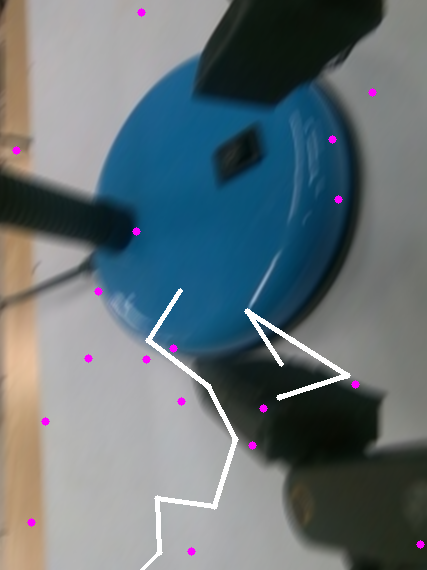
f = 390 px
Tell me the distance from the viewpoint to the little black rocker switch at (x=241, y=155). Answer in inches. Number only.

5.6

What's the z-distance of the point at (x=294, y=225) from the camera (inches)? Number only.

5.3

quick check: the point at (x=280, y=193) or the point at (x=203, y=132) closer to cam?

point at (x=280, y=193)

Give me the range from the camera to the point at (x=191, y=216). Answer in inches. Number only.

6.4

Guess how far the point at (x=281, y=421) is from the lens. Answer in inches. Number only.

2.6

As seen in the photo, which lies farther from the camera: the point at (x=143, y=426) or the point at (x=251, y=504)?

point at (x=143, y=426)

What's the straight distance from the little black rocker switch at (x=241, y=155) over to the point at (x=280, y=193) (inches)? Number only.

0.8

